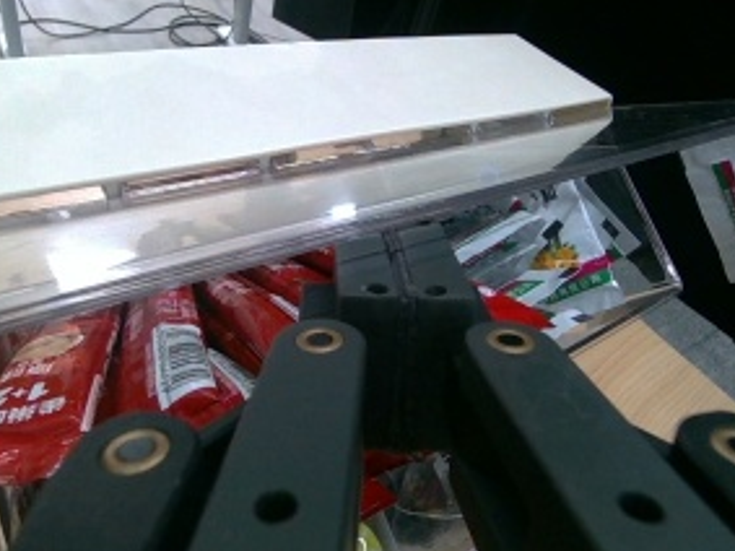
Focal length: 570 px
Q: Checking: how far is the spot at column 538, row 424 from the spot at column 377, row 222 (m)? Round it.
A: 0.06 m
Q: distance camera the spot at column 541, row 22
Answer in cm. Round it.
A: 128 cm
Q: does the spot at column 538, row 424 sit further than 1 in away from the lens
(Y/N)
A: Y
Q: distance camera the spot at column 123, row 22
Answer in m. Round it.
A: 1.98 m
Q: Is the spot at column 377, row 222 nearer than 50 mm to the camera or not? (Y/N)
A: N
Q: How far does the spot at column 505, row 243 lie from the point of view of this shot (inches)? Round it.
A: 9 in
